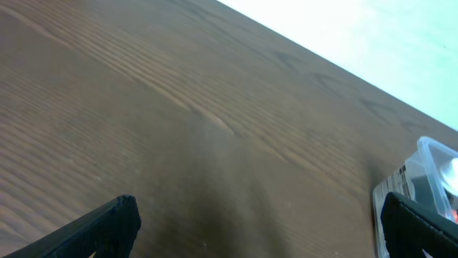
Tell me which way, left or right, the TCP should go for the container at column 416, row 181.
Right

distance camera the container
Measure in cm. Roughly is fine.
26 cm

